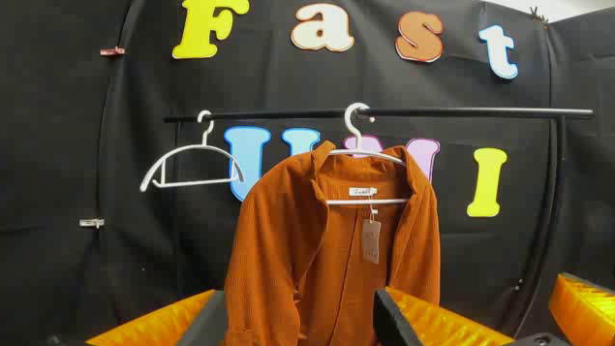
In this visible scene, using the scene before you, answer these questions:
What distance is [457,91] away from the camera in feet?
3.57

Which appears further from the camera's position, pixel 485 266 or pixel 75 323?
pixel 485 266

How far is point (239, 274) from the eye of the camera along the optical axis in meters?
0.50

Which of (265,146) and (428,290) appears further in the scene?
(265,146)

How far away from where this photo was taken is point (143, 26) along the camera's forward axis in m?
1.01

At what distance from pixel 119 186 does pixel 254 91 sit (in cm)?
65.8

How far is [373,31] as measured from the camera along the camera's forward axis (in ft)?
3.52

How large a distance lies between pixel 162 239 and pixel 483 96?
1430 mm

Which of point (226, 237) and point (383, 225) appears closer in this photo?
point (383, 225)

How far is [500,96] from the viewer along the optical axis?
1.08 m

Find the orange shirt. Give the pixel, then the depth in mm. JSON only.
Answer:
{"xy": [325, 271], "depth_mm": 595}

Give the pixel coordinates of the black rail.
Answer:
[456,112]

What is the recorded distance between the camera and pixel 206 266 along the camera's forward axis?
42.36 inches

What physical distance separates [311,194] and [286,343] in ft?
1.22

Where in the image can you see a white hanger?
[355, 201]

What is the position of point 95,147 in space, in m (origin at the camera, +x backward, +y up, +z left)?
(-0.959, 0.091, 0.792)

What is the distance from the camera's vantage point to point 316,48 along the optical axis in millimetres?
1066

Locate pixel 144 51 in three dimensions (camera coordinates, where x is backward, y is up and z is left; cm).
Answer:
(-101.7, 53.4, 64.7)

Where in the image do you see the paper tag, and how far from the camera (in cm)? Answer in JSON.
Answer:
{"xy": [371, 240], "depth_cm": 59.7}

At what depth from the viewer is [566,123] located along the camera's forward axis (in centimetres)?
82.6

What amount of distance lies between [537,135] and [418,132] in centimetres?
62.5
